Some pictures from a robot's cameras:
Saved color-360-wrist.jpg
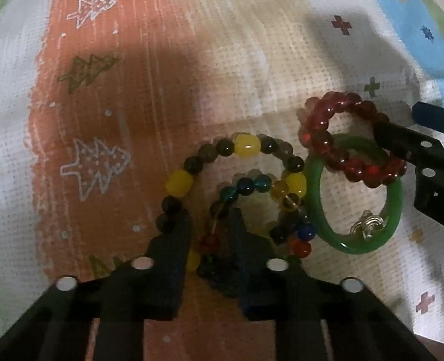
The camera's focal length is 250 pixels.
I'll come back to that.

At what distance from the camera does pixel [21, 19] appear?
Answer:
13.0 cm
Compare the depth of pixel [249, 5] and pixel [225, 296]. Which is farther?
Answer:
pixel [249, 5]
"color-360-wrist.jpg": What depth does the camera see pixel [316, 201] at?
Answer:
13.0 cm
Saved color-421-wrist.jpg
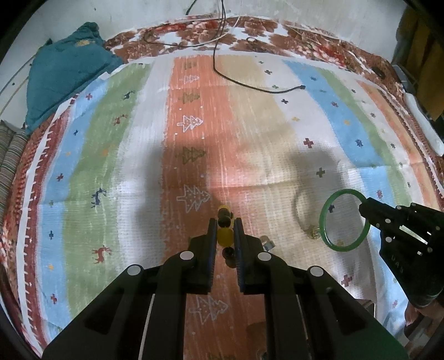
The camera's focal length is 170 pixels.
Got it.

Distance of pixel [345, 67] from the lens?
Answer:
46.6 cm
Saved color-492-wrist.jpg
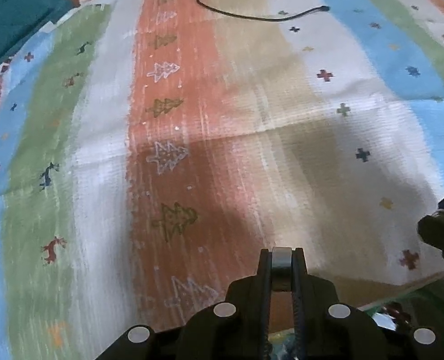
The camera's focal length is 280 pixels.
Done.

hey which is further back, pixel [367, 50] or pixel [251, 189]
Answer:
pixel [367, 50]
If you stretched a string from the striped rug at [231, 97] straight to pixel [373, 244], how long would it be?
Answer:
20.8 cm
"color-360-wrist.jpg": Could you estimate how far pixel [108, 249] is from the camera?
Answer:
11.5 cm
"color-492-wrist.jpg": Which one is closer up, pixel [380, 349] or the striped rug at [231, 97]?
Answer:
pixel [380, 349]
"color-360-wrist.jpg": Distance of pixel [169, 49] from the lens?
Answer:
13.8 cm
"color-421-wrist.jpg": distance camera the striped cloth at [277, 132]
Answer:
26.3 cm
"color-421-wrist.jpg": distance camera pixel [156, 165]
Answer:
22.3 cm
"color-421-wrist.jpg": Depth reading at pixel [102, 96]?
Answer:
29.8 cm
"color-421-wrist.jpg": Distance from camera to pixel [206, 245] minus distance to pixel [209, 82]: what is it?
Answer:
-22.8 cm
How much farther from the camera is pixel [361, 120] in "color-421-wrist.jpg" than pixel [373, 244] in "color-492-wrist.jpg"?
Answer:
10.4 cm
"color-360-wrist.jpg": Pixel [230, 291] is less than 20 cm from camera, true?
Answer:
yes
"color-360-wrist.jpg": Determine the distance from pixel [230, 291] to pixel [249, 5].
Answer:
18.8 cm
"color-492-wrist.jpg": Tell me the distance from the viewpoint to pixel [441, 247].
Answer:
10.3 cm
